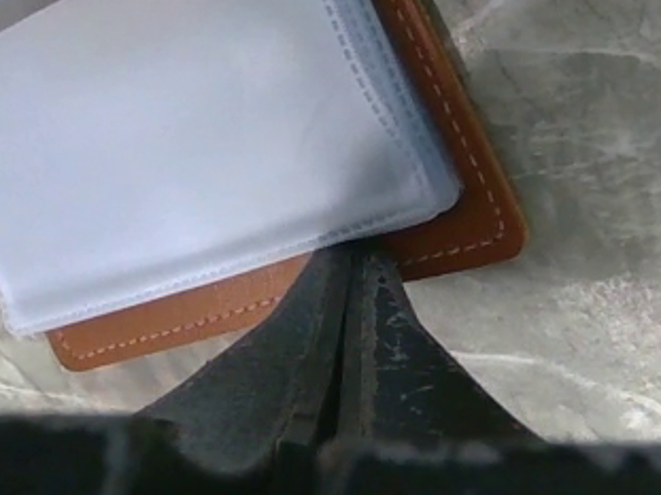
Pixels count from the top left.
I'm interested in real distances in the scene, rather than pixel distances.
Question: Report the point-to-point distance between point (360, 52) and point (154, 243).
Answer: 5.1cm

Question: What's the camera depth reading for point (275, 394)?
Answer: 8.7cm

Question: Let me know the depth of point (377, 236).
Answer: 14.1cm

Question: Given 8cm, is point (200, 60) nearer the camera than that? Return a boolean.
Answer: false

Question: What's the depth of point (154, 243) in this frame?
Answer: 15.6cm

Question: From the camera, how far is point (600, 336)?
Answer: 14.4cm

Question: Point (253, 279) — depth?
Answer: 15.5cm

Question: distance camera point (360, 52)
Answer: 12.6cm

